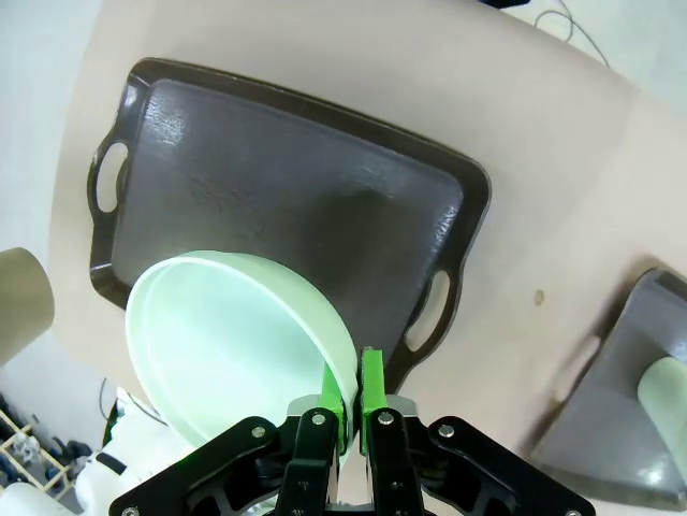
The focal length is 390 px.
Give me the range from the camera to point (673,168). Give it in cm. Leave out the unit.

29.0

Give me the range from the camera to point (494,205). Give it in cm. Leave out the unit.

34.0

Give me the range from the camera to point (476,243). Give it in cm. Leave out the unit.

35.2

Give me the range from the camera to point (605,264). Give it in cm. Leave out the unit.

33.0

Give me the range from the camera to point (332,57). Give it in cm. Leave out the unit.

33.1

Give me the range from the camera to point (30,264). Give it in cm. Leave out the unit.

19.6

